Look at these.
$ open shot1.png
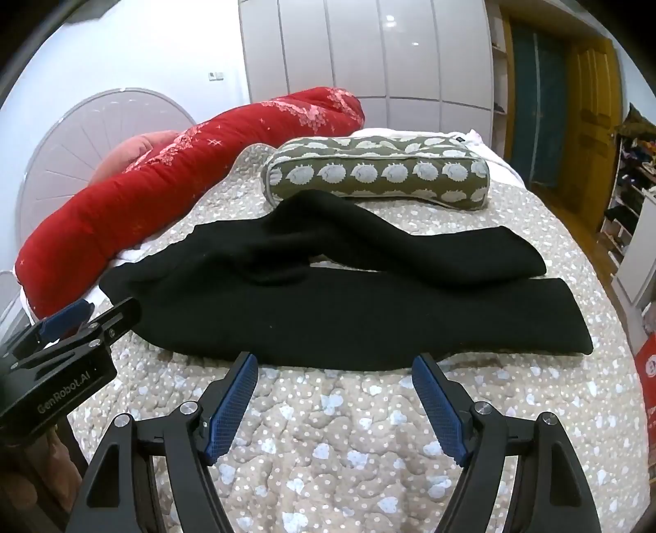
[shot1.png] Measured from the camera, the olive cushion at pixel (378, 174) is 0.368 meters away.
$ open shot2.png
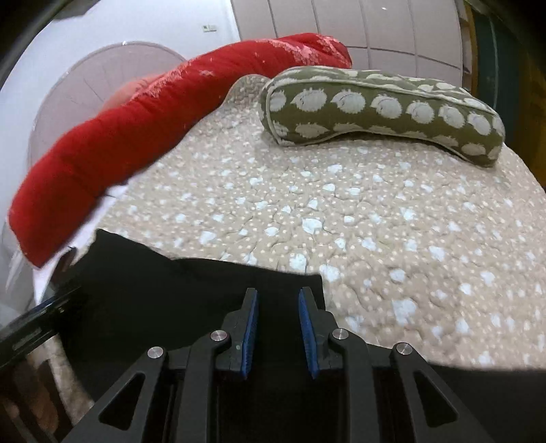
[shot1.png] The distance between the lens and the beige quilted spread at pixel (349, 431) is 0.160 meters.
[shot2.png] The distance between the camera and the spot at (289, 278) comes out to 0.140 meters.
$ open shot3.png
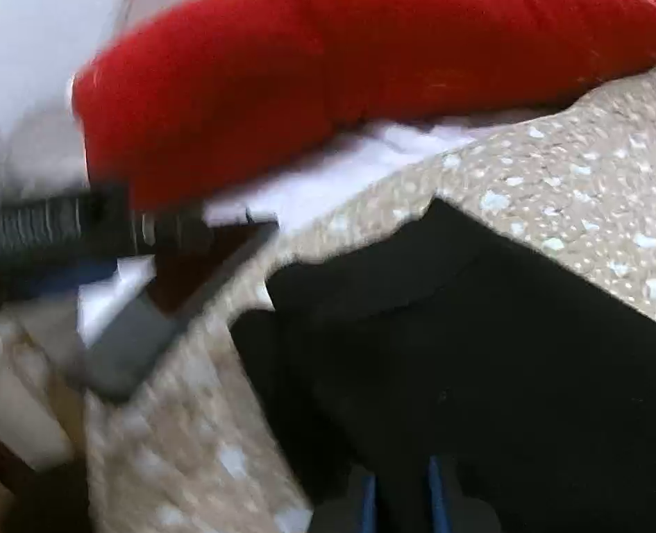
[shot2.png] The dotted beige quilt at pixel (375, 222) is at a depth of 0.167 meters.
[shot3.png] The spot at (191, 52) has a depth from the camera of 0.302 meters.
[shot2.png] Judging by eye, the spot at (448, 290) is 0.112 meters from the camera.
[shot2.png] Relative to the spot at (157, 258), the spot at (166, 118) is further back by 0.170 meters.
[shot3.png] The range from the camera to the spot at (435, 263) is 0.182 meters.
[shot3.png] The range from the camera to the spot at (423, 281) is 0.176 meters.
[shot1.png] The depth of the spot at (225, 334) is 0.221 meters.
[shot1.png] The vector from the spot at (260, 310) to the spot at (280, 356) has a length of 0.057 meters.
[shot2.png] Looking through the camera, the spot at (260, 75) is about 0.421 meters away.
